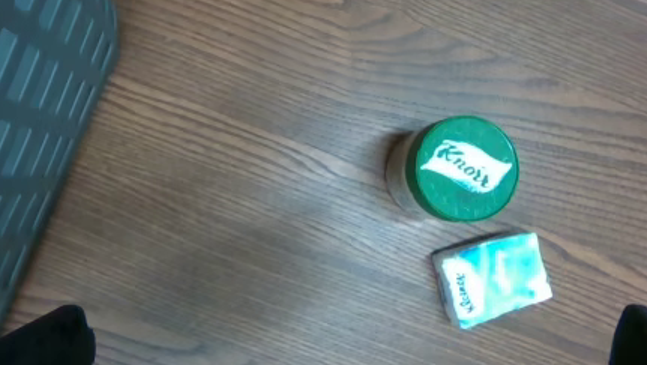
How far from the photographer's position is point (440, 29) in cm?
38.4

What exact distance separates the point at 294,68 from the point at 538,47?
0.653 ft

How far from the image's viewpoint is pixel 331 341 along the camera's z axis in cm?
36.9

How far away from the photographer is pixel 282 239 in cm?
36.8

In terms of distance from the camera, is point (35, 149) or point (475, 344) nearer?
point (35, 149)

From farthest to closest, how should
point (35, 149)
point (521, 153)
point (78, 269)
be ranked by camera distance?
1. point (521, 153)
2. point (78, 269)
3. point (35, 149)

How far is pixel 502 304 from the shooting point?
1.158 ft

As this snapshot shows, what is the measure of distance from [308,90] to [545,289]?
229mm

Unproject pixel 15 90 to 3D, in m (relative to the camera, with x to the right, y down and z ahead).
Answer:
(-0.139, -0.041, 0.219)

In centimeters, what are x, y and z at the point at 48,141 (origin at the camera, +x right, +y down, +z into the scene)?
(-15.6, -2.3, 27.7)

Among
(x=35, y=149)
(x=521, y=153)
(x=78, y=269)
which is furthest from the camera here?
(x=521, y=153)

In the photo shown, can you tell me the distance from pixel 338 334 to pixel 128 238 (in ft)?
0.560

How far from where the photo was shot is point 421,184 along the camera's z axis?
0.292 m

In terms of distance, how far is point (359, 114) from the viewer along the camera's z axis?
37.6 cm

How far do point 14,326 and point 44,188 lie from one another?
4.83 inches

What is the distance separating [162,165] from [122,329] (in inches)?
4.79

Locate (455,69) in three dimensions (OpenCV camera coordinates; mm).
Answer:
(105, -90, 384)

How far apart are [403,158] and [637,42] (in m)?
0.247

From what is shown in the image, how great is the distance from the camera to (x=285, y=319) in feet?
1.204

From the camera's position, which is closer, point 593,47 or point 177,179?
point 177,179

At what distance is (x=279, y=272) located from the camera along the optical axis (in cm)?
36.8

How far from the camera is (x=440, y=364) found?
37.6 cm

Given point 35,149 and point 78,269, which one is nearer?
point 35,149
